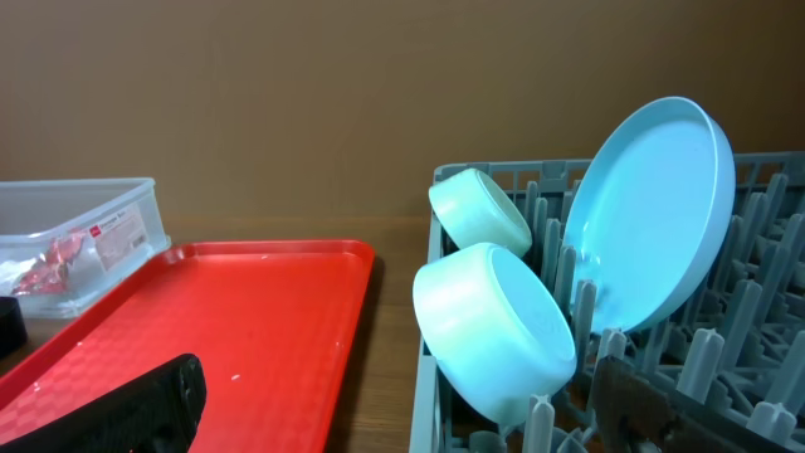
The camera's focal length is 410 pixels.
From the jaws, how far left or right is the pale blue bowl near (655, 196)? About 7.9 inches to the right, I think.
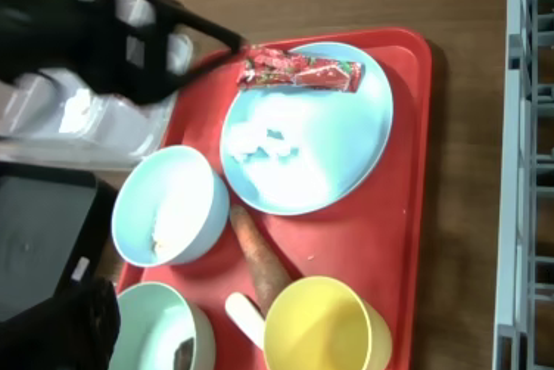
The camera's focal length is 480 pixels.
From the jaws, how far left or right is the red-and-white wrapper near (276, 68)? About 2.9 inches to the left, I think.
